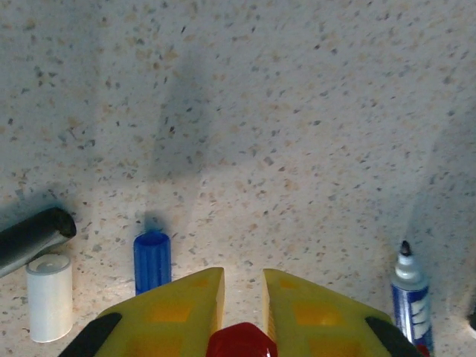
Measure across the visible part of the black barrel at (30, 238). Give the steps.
Physical size ≈ 1.3 cm
Edges: (21, 221), (39, 253)
Size in the image = sqrt((39 - 21)^2 + (253 - 221)^2) = 37 px
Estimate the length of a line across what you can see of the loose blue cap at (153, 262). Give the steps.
Physical size ≈ 1.5 cm
Edges: (134, 262), (170, 262)
Size in the image = 170 - 134 = 36 px
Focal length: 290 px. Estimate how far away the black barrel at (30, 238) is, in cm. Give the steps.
Distance from the camera = focal length * physical size / size in the image = 290 * 1.3 / 37 = 10.2 cm
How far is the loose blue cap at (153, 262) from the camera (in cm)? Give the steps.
Distance from the camera = focal length * physical size / size in the image = 290 * 1.5 / 36 = 12.1 cm
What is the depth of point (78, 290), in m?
0.126
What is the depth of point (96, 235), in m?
0.121
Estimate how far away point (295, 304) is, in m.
0.069
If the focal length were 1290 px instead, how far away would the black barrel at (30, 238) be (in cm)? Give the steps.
Distance from the camera = focal length * physical size / size in the image = 1290 * 1.3 / 37 = 45.3 cm
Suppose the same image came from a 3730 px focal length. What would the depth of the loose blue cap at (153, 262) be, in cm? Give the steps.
Distance from the camera = focal length * physical size / size in the image = 3730 * 1.5 / 36 = 155.4 cm
